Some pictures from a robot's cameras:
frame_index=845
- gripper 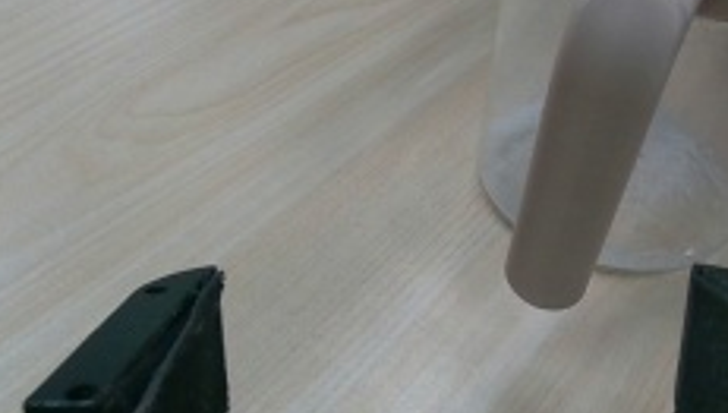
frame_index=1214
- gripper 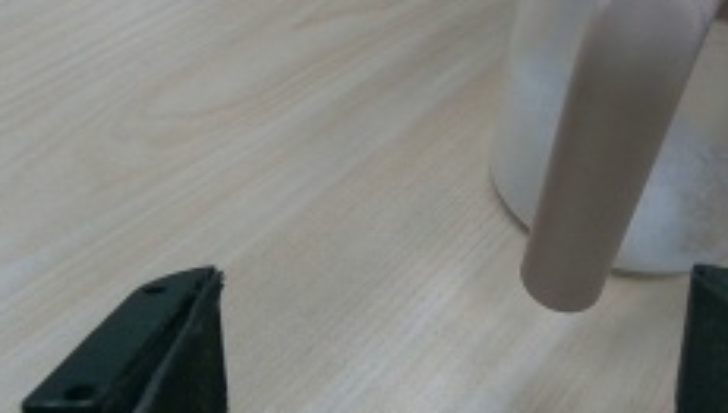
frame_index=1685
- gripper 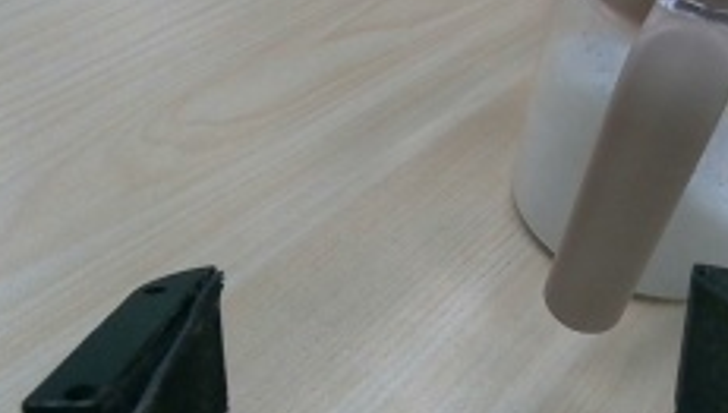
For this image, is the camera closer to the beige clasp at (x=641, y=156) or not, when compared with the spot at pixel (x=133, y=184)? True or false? True
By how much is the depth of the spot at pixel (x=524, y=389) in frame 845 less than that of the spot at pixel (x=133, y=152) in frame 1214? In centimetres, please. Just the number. 6
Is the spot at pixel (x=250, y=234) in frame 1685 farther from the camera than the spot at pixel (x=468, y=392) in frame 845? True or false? True
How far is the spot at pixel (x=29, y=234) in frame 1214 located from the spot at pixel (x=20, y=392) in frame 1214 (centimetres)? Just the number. 5
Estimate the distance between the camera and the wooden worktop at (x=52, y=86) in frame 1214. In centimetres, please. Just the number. 25
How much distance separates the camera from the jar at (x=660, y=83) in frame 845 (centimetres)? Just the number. 11
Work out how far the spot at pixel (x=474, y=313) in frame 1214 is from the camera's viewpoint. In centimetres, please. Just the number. 18
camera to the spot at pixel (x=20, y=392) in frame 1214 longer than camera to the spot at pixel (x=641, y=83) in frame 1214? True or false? True
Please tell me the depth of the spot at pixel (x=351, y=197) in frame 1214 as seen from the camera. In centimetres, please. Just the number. 21
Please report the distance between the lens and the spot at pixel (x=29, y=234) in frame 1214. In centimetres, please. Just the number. 20
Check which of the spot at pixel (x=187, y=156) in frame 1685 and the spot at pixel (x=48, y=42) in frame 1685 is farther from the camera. spot at pixel (x=48, y=42) in frame 1685
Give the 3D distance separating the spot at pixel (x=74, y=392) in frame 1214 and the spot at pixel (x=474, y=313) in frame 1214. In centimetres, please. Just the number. 12
